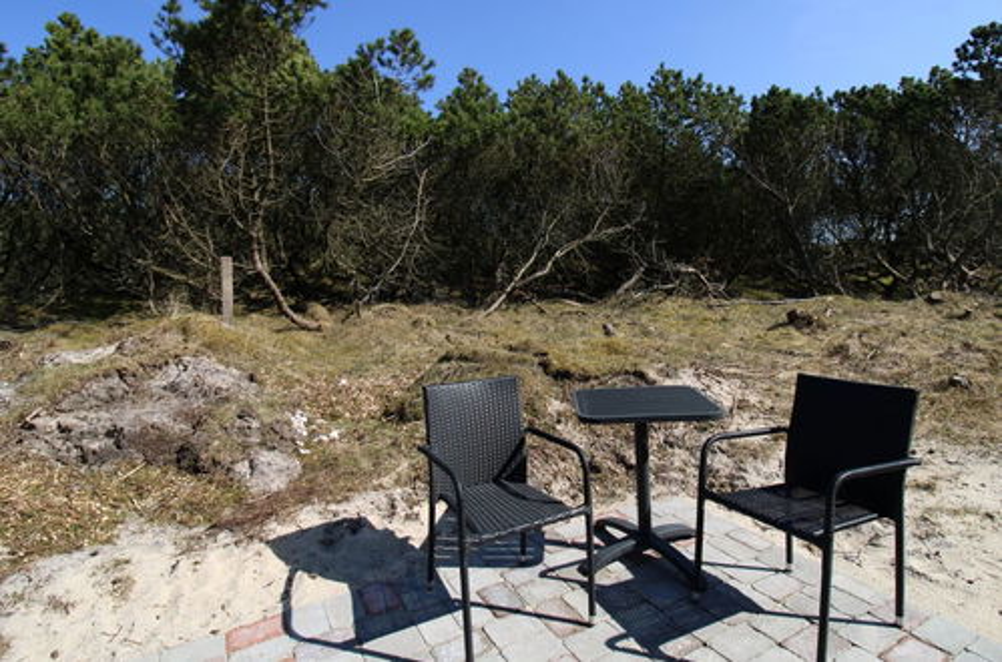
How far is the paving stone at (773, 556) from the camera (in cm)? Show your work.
Opposite edges: (760, 567), (791, 567)
True size ~ 14.2 cm
Apparent size = 791 - 760 = 31 px
Focal length ~ 620 px
Depth = focal length * true size / apparent size = 620 * 14.2 / 31 = 284.0 cm
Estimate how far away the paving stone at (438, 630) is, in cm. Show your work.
Opposite edges: (419, 629), (461, 621)
True size ~ 16.6 cm
Apparent size = sqrt((461 - 419)**2 + (629 - 621)**2) = 43 px
Depth = focal length * true size / apparent size = 620 * 16.6 / 43 = 239.3 cm
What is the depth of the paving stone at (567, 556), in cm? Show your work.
Opposite edges: (545, 559), (585, 556)
True size ~ 18.9 cm
Apparent size = sqrt((585 - 545)**2 + (559 - 556)**2) = 40 px
Depth = focal length * true size / apparent size = 620 * 18.9 / 40 = 292.9 cm
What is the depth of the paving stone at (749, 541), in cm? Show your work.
Opposite edges: (724, 539), (777, 547)
True size ~ 26.2 cm
Apparent size = sqrt((777 - 724)**2 + (547 - 539)**2) = 54 px
Depth = focal length * true size / apparent size = 620 * 26.2 / 54 = 300.8 cm
